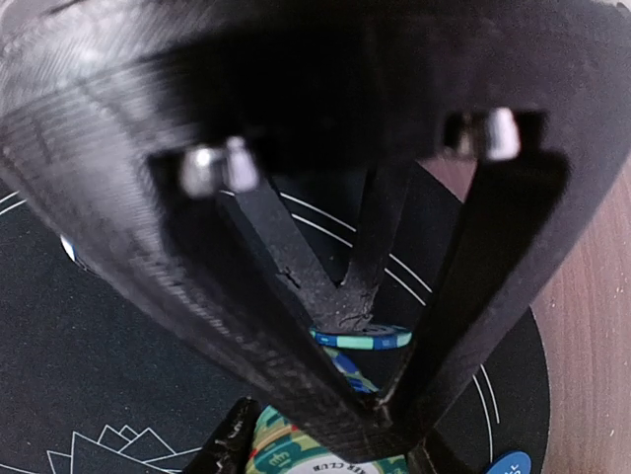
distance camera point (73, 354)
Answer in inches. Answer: around 4.5 inches
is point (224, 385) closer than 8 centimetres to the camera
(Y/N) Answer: N
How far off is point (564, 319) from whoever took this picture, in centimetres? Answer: around 17.3 centimetres
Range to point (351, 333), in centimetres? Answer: around 10.7 centimetres
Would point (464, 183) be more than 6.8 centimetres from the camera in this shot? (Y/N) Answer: Y
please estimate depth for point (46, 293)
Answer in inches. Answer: around 4.5 inches
